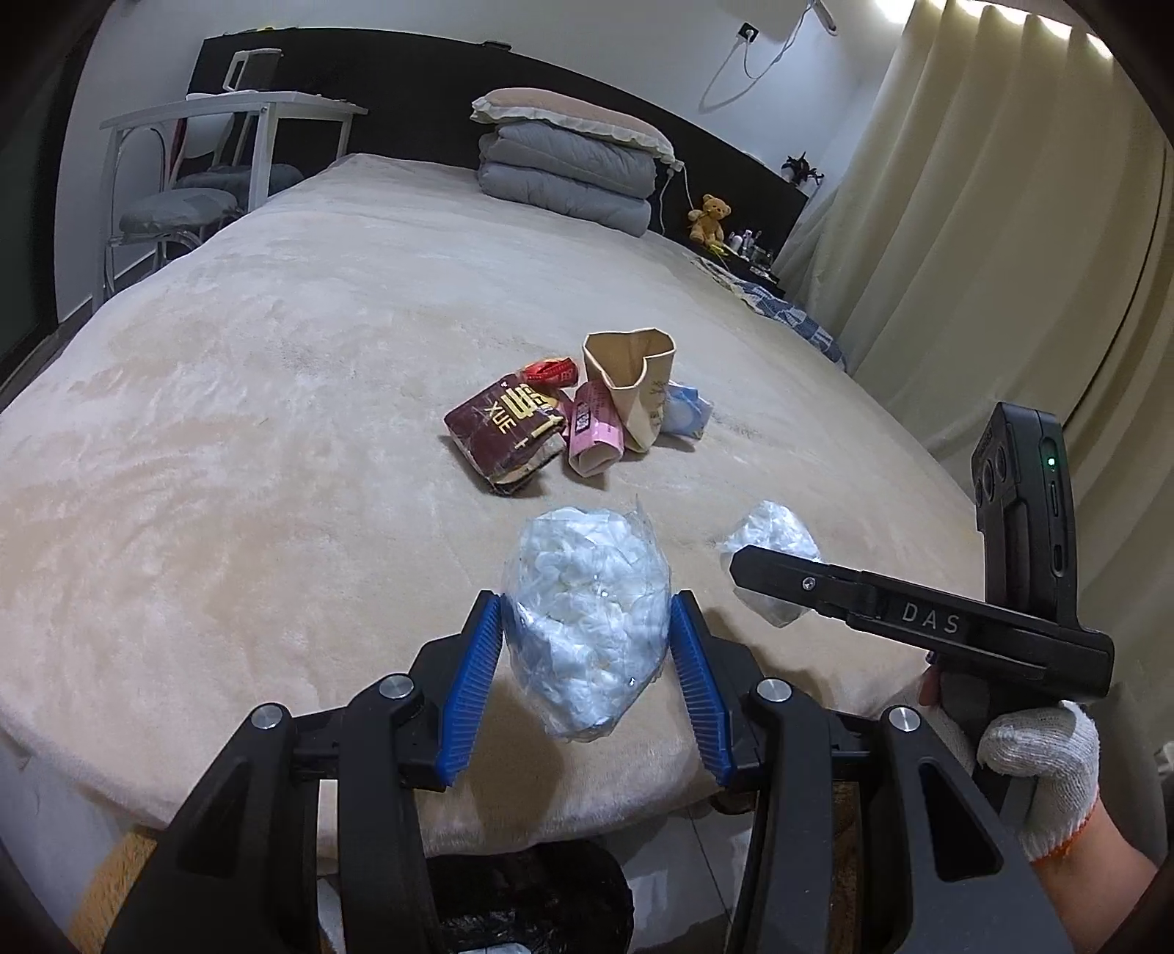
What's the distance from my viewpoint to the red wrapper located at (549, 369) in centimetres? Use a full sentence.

The red wrapper located at (549, 369) lies at roughly 29.7 cm from the camera.

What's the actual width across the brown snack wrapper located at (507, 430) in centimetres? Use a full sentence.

The width across the brown snack wrapper located at (507, 430) works out to 5.7 cm.

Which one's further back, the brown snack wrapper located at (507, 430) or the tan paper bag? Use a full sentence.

For the brown snack wrapper located at (507, 430) versus the tan paper bag, the deeper object is the tan paper bag.

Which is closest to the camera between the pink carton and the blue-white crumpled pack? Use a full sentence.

Between the pink carton and the blue-white crumpled pack, the one that comes first in depth is the pink carton.

